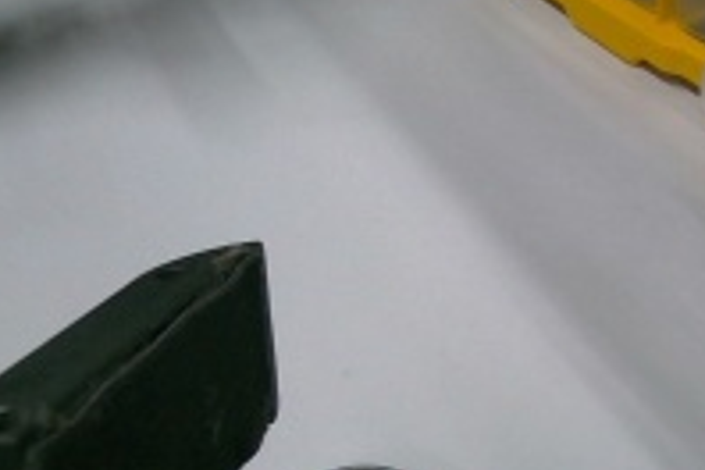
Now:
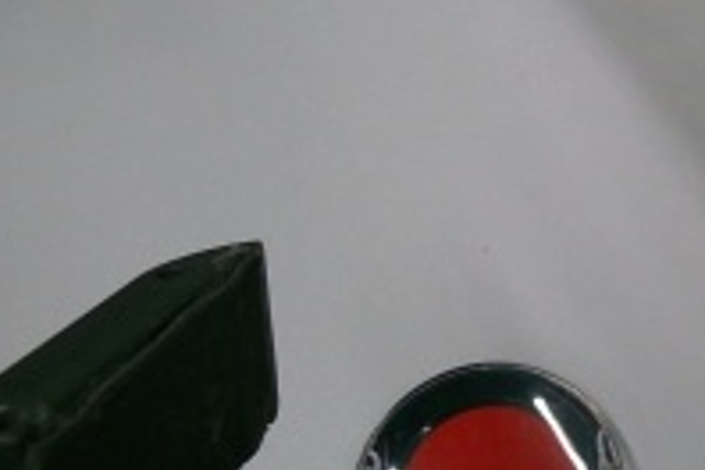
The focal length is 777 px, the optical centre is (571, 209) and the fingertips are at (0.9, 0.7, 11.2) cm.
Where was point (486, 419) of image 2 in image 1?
out of view
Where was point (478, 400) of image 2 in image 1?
out of view
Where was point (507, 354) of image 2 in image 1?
[361, 458]
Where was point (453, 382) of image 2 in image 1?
out of view
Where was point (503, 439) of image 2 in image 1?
out of view
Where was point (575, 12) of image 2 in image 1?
[422, 160]
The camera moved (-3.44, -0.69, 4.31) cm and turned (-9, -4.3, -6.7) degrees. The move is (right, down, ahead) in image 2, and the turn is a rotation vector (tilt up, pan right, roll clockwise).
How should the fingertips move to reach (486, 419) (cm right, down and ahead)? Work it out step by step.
Match in image 1: out of view, so can't triangulate
Depth by eye ≈ 18.5 cm
Right of the camera = (x − centre x) × depth / focal length = (486 − 571) × 18.5 / 777 = -2.0 cm
Down from the camera = (y − centre y) × depth / focal length = (419 − 209) × 18.5 / 777 = 5.0 cm
From the fingertips = (right, down, depth) − fingertips = (-2.0, 5.0, 18.5) − (0.9, 0.7, 11.2) = (-2.9, 4.3, 7.3) cm
Would the fingertips close on that exact spot? no
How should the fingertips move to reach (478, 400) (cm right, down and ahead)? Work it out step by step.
Match in image 1: out of view, so can't triangulate
Depth by eye ≈ 18.7 cm
Right of the camera = (x − centre x) × depth / focal length = (478 − 571) × 18.7 / 777 = -2.2 cm
Down from the camera = (y − centre y) × depth / focal length = (400 − 209) × 18.7 / 777 = 4.6 cm
From the fingertips = (right, down, depth) − fingertips = (-2.2, 4.6, 18.7) − (0.9, 0.7, 11.2) = (-3.1, 3.9, 7.5) cm
Would the fingertips close on that exact spot? no
